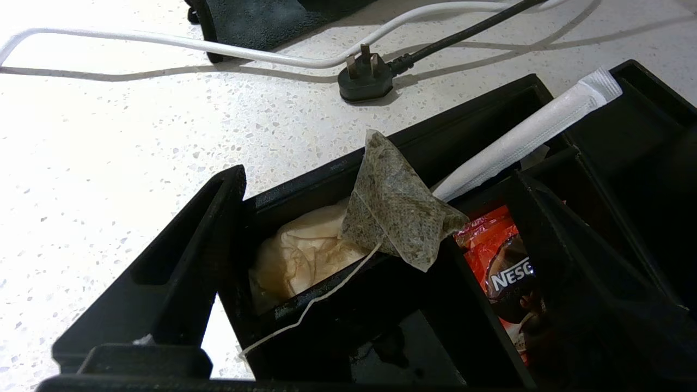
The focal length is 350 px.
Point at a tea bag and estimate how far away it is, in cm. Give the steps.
Position in the image: (395, 213)
Endpoints: (355, 183), (462, 226)
Apparent size = √((462 − 355)² + (226 − 183)²) = 115 px
True size ≈ 4.1 cm
Distance = focal length × true size / apparent size = 350 × 4.1 / 115 = 12.5 cm
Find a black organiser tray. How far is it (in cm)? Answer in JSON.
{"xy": [151, 309], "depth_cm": 6.9}
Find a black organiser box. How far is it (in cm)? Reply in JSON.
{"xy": [405, 331], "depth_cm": 18.4}
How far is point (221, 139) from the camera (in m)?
0.238
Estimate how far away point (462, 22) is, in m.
0.317
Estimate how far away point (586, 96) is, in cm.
15.1
